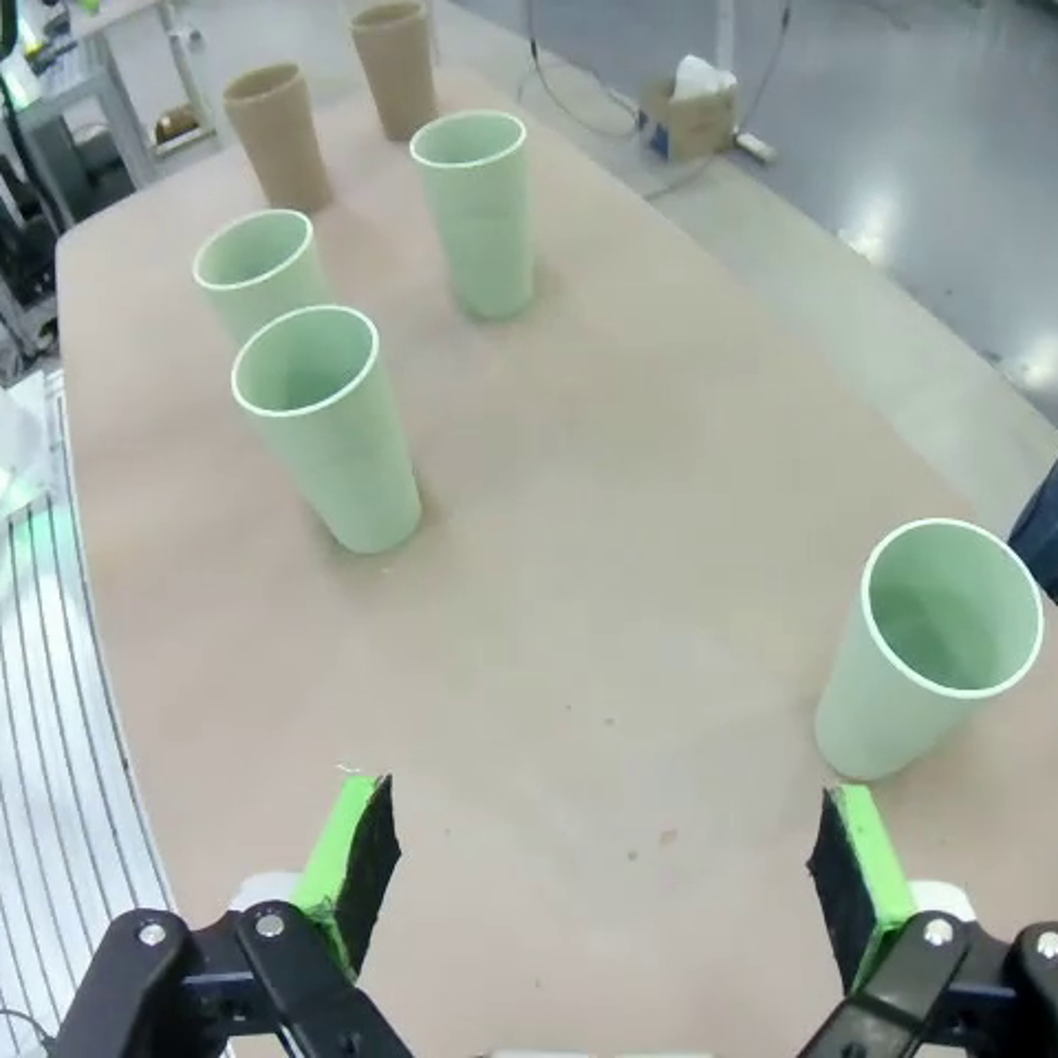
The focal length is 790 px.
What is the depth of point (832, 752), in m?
0.425
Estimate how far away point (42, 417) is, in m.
0.857
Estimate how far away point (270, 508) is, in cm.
57.3
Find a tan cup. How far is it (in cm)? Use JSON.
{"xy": [267, 100], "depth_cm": 63.8}
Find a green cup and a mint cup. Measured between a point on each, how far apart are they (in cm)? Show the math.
Green cup: pixel (355, 486), depth ≈ 47.1 cm
Mint cup: pixel (276, 285), depth ≈ 47.8 cm
Difference in the image plane ≈ 14.9 cm
Depth difference = 47.8 − 47.1 = 0.7 cm
Total distance = √(difference in the image plane² + depth difference²) = √(14.9² + 0.7²) = 14.9 cm
